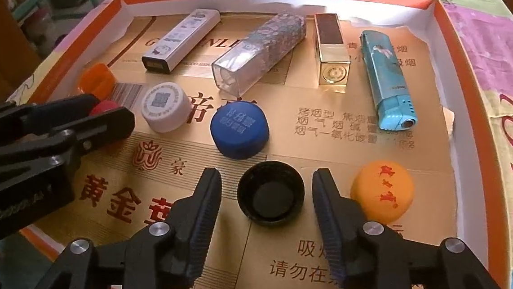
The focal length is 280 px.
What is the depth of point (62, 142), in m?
0.10
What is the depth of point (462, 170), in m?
0.12
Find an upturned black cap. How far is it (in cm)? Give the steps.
Position in the image: (270, 196)
Edges: (236, 194), (304, 194)
Apparent span = 304 - 236 = 68 px
Physical span ≈ 3.0 cm
Distance from the camera = focal length × physical span / apparent span = 280 × 3.0 / 68 = 12.4 cm
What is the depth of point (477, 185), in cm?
10.2
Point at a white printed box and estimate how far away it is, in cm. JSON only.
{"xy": [181, 38], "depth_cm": 19.7}
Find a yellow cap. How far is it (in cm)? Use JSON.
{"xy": [384, 190], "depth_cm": 11.0}
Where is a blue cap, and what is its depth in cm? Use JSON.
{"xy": [238, 129], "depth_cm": 13.4}
